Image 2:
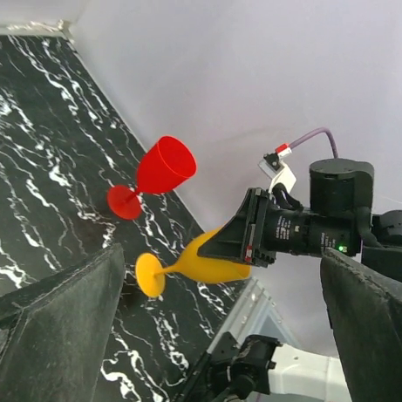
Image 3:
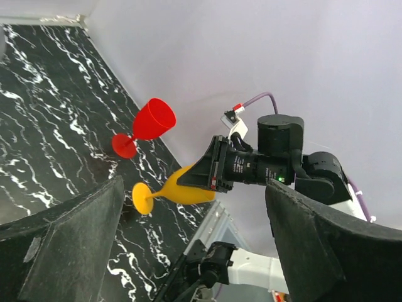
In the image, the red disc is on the left.
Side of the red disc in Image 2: left.
